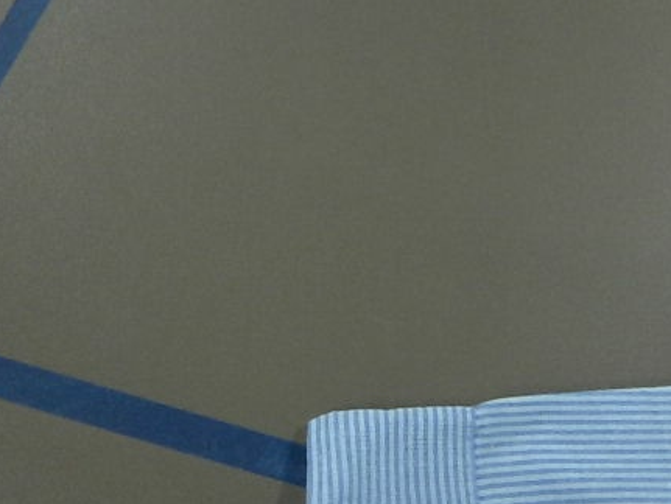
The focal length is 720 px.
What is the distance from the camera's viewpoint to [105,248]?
0.206 m

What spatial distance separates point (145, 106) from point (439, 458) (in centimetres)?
13.5

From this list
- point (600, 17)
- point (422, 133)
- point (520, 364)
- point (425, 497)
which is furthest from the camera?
point (600, 17)

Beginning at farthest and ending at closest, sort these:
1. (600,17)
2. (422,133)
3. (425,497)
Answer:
(600,17) → (422,133) → (425,497)

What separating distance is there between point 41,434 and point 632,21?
0.226 m

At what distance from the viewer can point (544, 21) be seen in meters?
0.244

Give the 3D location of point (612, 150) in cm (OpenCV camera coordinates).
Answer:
(8.8, -3.3, 22.5)

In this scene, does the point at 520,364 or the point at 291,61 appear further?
the point at 291,61

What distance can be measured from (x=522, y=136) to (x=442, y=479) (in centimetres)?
10.9

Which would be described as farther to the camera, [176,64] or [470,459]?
[176,64]

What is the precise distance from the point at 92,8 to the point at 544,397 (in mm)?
184

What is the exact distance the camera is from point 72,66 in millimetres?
229

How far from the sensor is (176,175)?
216 mm

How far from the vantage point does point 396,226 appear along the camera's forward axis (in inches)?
8.36

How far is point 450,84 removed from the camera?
232mm

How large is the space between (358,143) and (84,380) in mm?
102

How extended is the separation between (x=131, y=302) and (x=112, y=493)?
0.049m

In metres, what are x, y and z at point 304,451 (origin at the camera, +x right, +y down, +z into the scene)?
(-0.008, 0.051, 0.187)

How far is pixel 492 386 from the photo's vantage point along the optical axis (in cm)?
19.6

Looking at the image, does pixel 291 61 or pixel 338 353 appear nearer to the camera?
pixel 338 353

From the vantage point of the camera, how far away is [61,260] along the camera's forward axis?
8.05 inches

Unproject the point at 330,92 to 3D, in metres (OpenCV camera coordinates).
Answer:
(-0.001, -0.051, 0.229)

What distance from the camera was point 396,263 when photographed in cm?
20.8
